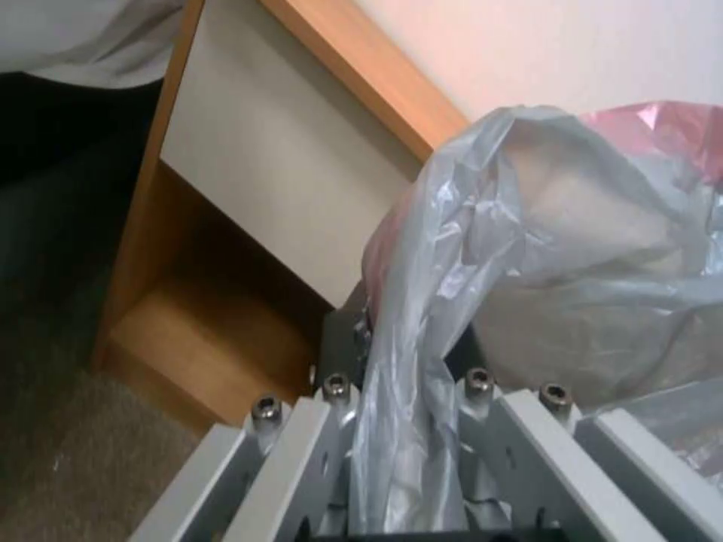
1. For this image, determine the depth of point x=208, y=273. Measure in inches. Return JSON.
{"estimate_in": 23.4}
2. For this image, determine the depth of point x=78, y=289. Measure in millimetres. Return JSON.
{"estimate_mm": 509}
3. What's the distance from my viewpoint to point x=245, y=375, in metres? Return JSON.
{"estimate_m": 0.535}
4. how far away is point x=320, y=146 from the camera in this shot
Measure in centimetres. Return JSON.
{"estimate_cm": 32.2}
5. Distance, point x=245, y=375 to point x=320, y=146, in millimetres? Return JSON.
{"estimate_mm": 319}
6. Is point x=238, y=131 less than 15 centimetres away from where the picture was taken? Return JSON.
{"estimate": false}
